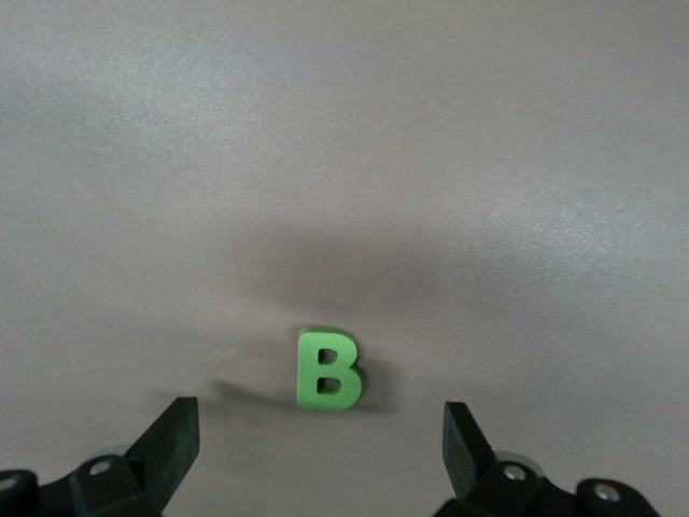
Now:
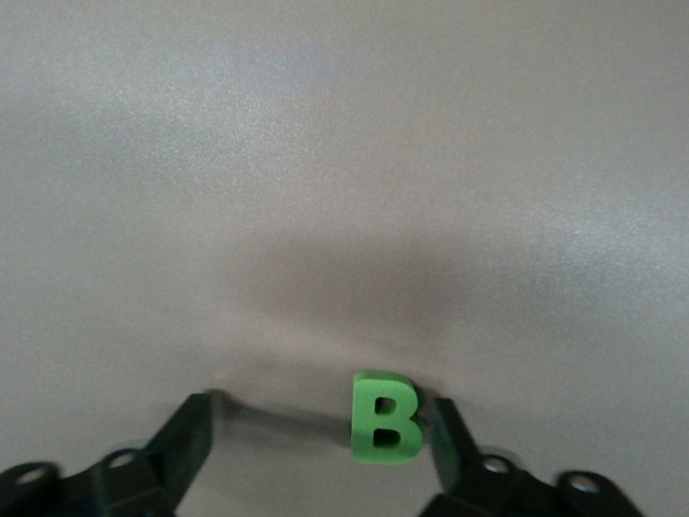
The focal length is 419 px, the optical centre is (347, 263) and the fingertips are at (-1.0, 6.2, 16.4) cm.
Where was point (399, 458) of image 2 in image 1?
[341, 403]
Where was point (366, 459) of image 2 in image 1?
[311, 405]
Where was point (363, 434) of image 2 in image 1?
[307, 382]
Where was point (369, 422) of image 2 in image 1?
[313, 371]
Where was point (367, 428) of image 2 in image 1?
[311, 376]
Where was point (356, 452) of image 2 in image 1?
[302, 399]
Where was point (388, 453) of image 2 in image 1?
[330, 400]
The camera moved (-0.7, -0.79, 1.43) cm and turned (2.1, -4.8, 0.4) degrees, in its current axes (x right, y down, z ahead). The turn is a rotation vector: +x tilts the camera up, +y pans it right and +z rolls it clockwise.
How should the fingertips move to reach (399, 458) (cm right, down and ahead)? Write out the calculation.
In image 1: (341, 403)
Lens distortion: small
Without the rotation = (341, 403) rotated by (-2.1, 4.8, -0.4) degrees = (377, 421)
Disparity in y = 421 - 458 = -37 px
Pixels from centre = 421 - 263 = 158 px
Depth = (focal length · move down - pixels from centre · move ahead) / disparity = (419 · (-0.79) - 158 · 1.43) / (-37) = (-331.01 - 225.94) / (-37) = -556.95 / (-37) = 15.1 cm
Right of the camera = (x - centre x) · depth / focal length = (399 - 347) · 15.1 / 419 = 1.9 cm
Down from the camera = (y - centre y) · depth / focal length = (458 - 263) · 15.1 / 419 = 7.0 cm
Offset = (right, down, depth) - fingertips = (1.9, 7.0, 15.1) - (-1.0, 6.2, 16.4) = (2.9, 0.8, -1.3) cm
If I closed now, would that point be between the fingertips? maybe
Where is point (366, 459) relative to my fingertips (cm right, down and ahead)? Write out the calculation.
In image 1: (311, 405)
Lens distortion: small
Without the rotation = (311, 405) rotated by (-2.1, 4.8, -0.4) degrees = (347, 422)
Disparity in y = 422 - 459 = -37 px
Pixels from centre = 422 - 263 = 159 px
Depth = (focal length · move down - pixels from centre · move ahead) / disparity = (419 · (-0.79) - 159 · 1.43) / (-37) = (-331.01 - 227.37) / (-37) = -558.38 / (-37) = 15.1 cm
Right of the camera = (x - centre x) · depth / focal length = (366 - 347) · 15.1 / 419 = 0.7 cm
Down from the camera = (y - centre y) · depth / focal length = (459 - 263) · 15.1 / 419 = 7.1 cm
Offset = (right, down, depth) - fingertips = (0.7, 7.1, 15.1) - (-1.0, 6.2, 16.4) = (1.7, 0.9, -1.3) cm
If I closed now, would that point be between the fingertips? yes
